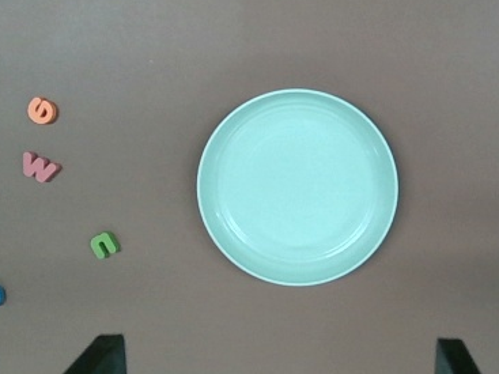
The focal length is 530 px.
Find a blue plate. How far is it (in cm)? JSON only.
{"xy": [297, 184], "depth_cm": 53.9}
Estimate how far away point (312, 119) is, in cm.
52.7
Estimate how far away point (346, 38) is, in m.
0.52
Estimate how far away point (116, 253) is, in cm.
55.8
